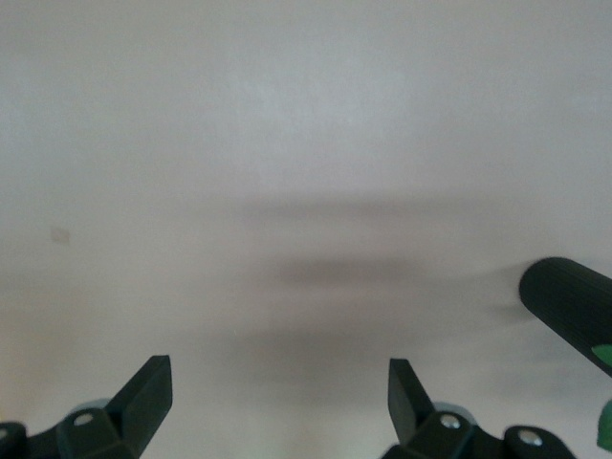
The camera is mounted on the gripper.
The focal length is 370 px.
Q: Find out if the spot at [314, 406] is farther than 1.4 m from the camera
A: no
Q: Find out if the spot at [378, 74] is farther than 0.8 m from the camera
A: no
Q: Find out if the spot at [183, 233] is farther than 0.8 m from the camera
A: no
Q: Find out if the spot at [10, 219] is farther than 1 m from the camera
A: no
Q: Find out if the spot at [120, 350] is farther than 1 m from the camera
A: no
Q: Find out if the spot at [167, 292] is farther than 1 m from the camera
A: no
